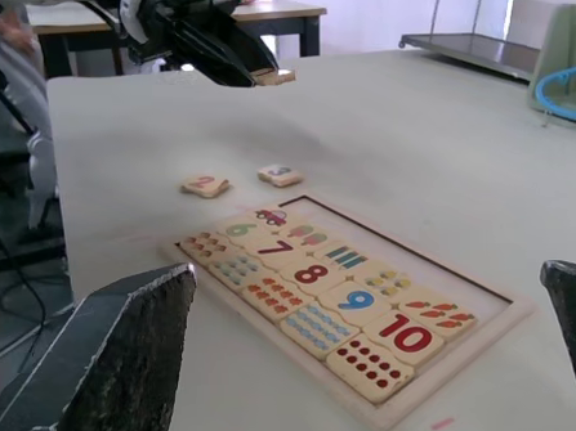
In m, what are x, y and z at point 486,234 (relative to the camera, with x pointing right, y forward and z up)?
(0.137, 0.340, -0.013)

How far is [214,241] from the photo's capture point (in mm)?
339

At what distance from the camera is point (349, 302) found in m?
0.275

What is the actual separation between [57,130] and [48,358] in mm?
568

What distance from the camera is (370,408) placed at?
0.704 feet

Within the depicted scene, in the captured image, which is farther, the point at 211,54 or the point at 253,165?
the point at 253,165

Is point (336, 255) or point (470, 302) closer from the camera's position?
point (470, 302)

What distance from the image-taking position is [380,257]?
31.8cm

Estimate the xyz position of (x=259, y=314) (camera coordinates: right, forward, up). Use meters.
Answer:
(-0.015, 0.274, -0.054)

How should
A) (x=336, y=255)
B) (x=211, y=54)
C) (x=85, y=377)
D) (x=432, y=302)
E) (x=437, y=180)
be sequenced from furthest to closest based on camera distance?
(x=437, y=180) → (x=211, y=54) → (x=336, y=255) → (x=432, y=302) → (x=85, y=377)

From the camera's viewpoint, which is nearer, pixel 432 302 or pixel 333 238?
pixel 432 302

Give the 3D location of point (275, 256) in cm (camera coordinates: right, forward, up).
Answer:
(-0.8, 31.9, -2.6)

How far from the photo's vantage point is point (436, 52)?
81.6cm

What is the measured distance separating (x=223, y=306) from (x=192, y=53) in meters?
0.196

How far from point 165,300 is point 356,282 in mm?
214

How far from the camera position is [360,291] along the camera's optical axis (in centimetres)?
28.4

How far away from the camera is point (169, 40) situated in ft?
1.259

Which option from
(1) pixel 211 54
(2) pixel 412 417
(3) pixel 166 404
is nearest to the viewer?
(3) pixel 166 404

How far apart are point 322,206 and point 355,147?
0.422ft

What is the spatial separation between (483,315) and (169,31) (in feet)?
0.958

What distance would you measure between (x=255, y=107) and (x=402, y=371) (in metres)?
0.448

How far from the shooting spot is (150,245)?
1.146 ft

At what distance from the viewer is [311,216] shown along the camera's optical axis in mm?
371
